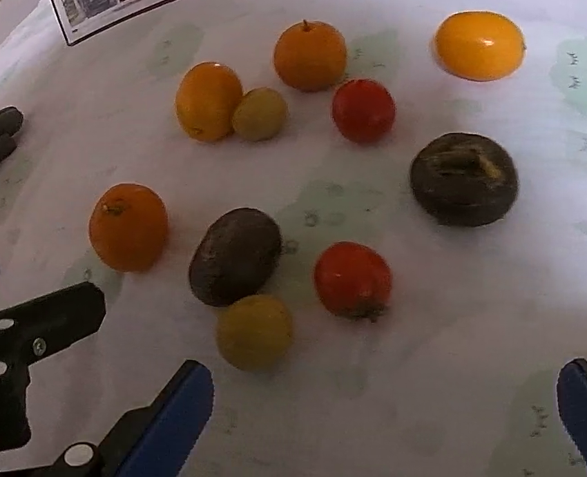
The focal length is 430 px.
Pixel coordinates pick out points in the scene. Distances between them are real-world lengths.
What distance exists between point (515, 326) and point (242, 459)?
0.355 feet

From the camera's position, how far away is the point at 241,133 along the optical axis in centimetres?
20.4

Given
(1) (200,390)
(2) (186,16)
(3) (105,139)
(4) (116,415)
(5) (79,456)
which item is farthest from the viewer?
(2) (186,16)

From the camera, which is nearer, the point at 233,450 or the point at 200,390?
the point at 200,390

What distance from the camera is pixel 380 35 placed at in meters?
0.229

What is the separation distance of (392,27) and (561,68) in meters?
0.104

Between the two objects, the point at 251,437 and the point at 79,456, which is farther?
the point at 251,437

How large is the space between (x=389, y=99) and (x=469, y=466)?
15.1cm

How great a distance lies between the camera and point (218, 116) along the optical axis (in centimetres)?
20.3

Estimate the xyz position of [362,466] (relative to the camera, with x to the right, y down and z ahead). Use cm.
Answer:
(2.0, 7.5, 12.4)

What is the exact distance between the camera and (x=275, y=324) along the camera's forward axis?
0.139 meters

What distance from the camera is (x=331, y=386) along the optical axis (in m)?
0.141

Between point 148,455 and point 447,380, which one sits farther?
point 447,380

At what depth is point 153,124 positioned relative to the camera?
0.815 ft

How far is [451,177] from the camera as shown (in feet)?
0.467

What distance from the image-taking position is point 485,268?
0.468 ft

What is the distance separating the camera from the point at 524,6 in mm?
212

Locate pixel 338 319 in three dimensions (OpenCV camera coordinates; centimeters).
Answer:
(1.6, 3.0, 15.2)

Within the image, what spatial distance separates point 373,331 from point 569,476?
0.086 metres

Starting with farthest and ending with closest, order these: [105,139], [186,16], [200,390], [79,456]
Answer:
[186,16], [105,139], [200,390], [79,456]

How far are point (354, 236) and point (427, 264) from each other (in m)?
0.032

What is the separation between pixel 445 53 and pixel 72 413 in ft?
0.808

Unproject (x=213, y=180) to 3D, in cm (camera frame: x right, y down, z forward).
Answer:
(-4.0, -2.8, 20.6)
